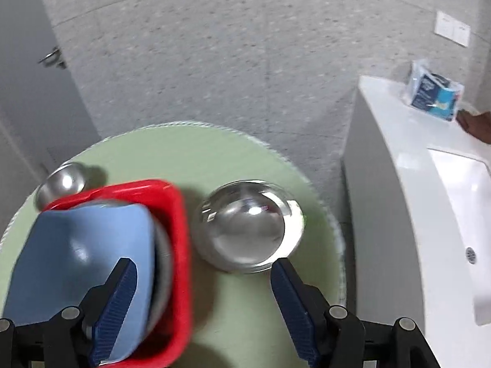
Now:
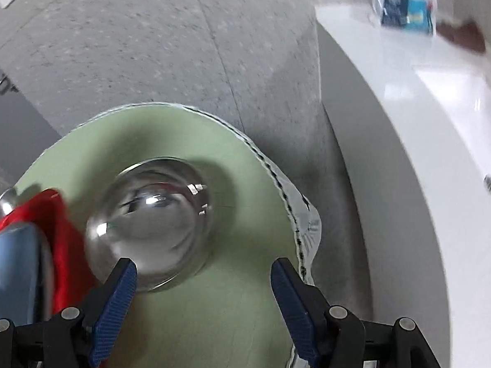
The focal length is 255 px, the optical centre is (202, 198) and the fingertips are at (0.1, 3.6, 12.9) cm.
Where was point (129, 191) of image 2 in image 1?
[238, 201]
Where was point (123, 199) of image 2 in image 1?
[231, 205]
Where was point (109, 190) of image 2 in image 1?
[218, 192]
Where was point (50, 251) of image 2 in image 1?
[166, 231]
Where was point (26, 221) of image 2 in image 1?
[123, 200]
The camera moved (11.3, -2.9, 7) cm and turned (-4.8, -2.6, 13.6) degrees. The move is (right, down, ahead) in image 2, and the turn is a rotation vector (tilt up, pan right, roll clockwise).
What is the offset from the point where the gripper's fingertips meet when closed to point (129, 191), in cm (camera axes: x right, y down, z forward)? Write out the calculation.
Same point in image 1: (238, 201)
Lens distortion: small
Without the rotation = (238, 201) rotated by (4.8, 2.6, -13.6) degrees = (247, 170)
Parallax in x = 247 − 129 = 118 px
Pixels from centre = 247 − 202 = 45 px
Depth = (focal length × move right − pixels from centre × move ahead) ÷ parallax = (255 × 11.3 − 45 × 7) ÷ 118 = (2881.5 − 315) ÷ 118 = 2566.5 ÷ 118 = 21.8 cm
Right of the camera ≈ -6.4 cm
Down from the camera ≈ -0.6 cm
Offset = (right, down, depth) − fingertips = (-6.4, -0.6, 21.8) − (0.1, 3.6, 12.9) = (-6.5, -4.2, 8.9) cm
Between the fingers? no
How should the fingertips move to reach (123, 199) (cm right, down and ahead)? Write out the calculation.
Same point in image 1: (231, 205)
Lens distortion: small
Without the rotation = (231, 205) rotated by (4.8, 2.6, -13.6) degrees = (241, 175)
Parallax in x = 241 − 123 = 118 px
Pixels from centre = 241 − 202 = 39 px
Depth = (focal length × move right − pixels from centre × move ahead) ÷ parallax = (255 × 11.3 − 39 × 7) ÷ 118 = (2881.5 − 273) ÷ 118 = 2608.5 ÷ 118 = 22.1 cm
Right of the camera ≈ -7.1 cm
Down from the camera ≈ 0.1 cm
Offset = (right, down, depth) − fingertips = (-7.1, 0.1, 22.1) − (0.1, 3.6, 12.9) = (-7.2, -3.5, 9.2) cm
Between the fingers? no
